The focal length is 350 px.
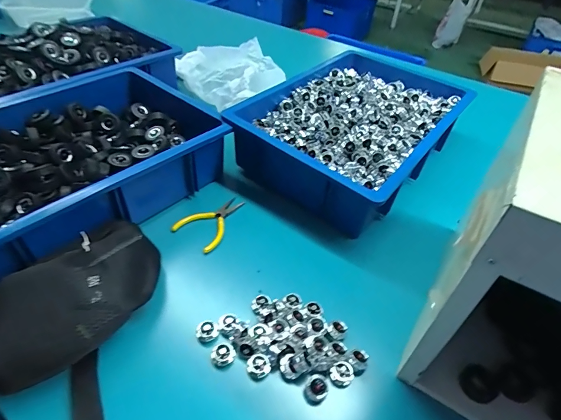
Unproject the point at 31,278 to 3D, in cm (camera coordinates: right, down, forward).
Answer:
(-26.3, 7.2, 37.0)

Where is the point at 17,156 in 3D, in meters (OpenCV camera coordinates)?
(-0.408, -0.083, 0.543)

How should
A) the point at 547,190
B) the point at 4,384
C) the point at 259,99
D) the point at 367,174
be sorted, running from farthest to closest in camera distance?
1. the point at 259,99
2. the point at 367,174
3. the point at 4,384
4. the point at 547,190

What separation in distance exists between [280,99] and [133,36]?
0.424 metres

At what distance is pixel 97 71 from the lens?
0.672 m

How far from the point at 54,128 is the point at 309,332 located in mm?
539

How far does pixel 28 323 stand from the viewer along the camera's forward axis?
34.8 centimetres

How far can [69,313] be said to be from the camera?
373 mm

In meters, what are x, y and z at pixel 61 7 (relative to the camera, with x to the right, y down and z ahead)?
(-0.672, -0.623, 1.074)

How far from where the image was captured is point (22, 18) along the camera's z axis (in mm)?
994

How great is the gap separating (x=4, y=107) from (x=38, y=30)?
0.695ft

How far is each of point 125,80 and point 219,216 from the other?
0.328 metres

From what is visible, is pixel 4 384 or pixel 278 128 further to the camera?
pixel 278 128

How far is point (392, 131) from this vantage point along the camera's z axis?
0.636 meters

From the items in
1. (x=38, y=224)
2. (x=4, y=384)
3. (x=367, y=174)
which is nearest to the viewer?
(x=4, y=384)

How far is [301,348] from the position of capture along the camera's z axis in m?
0.412

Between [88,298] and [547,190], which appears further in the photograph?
[88,298]

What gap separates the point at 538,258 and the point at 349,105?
498 mm

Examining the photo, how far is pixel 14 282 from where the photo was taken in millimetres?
361

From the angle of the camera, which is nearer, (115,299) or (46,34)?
(115,299)

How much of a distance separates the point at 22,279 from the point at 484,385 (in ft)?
1.696

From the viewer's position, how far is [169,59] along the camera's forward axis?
0.803 metres

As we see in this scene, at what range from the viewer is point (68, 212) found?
1.425 feet
